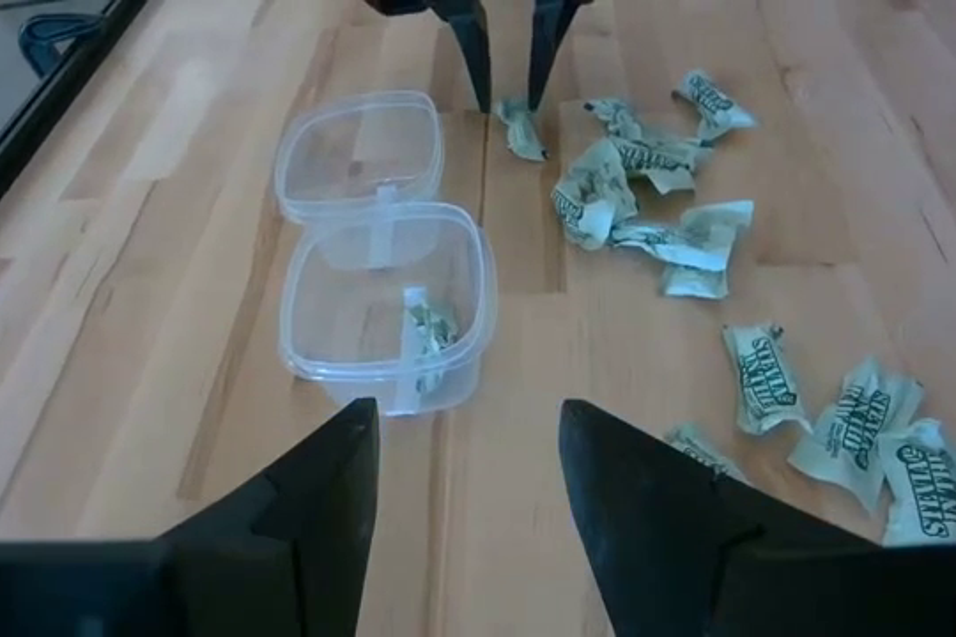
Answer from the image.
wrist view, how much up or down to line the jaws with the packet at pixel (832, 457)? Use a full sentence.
The end-effector-frame vertical offset from the gripper line to the packet at pixel (832, 457) comes out to 2.4 in down.
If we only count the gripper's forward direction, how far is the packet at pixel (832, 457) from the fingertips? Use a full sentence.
For the fingertips to be even with the packet at pixel (832, 457), the arm must advance 3.3 in.
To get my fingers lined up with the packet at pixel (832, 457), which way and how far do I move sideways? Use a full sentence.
The side offset from the fingertips to the packet at pixel (832, 457) works out to 5.6 in to the right.
